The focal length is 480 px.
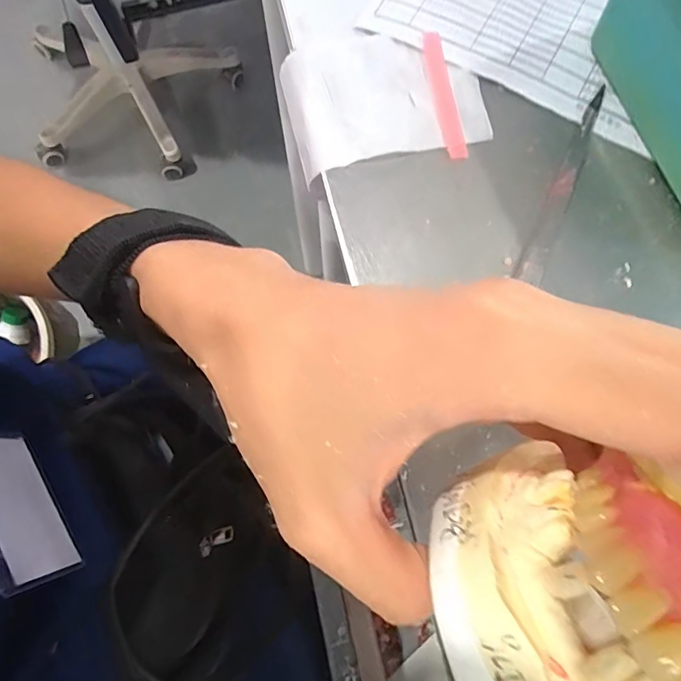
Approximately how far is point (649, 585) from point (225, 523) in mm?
370

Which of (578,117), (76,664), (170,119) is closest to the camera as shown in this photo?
(578,117)

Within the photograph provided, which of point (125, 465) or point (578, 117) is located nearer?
point (578, 117)

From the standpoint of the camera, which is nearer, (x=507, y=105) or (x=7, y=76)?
(x=507, y=105)

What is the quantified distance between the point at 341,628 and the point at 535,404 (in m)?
0.25

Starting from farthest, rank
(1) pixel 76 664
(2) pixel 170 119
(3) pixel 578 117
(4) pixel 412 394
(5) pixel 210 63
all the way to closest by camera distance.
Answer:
(2) pixel 170 119 > (5) pixel 210 63 > (1) pixel 76 664 > (3) pixel 578 117 > (4) pixel 412 394

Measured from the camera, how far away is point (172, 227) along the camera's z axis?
16.6cm

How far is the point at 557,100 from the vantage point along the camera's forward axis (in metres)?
0.25

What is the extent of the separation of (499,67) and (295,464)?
23.9 centimetres

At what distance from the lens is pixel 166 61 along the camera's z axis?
1147 millimetres

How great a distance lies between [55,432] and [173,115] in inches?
45.73

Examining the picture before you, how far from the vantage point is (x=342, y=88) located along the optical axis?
25.7 cm

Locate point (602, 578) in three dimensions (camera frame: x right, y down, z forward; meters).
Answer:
(0.052, 0.047, 0.095)

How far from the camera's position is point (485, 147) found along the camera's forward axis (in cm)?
24.4

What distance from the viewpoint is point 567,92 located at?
0.25 m

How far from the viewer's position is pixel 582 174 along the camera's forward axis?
237 mm

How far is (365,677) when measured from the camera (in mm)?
314

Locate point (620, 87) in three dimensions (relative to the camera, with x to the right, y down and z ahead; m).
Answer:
(0.144, -0.131, 0.249)

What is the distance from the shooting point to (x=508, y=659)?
10.1 cm

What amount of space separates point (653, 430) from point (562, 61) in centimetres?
24.8

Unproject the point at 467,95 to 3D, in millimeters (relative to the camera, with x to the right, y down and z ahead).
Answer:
(66, -127, 251)

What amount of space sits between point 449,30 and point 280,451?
9.83 inches

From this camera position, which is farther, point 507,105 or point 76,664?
point 76,664
